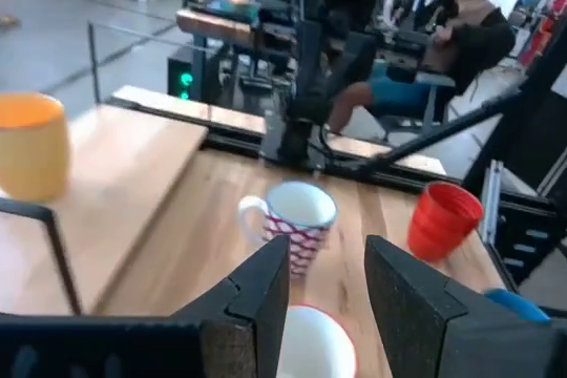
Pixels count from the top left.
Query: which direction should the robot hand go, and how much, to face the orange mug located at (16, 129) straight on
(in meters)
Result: 0.288 m to the left and 0.001 m up.
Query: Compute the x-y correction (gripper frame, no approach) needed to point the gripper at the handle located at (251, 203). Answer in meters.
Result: 0.071 m to the left and 0.095 m down.
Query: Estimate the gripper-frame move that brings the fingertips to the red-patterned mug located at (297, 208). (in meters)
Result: 0.016 m to the left, 0.110 m down and 0.297 m forward.
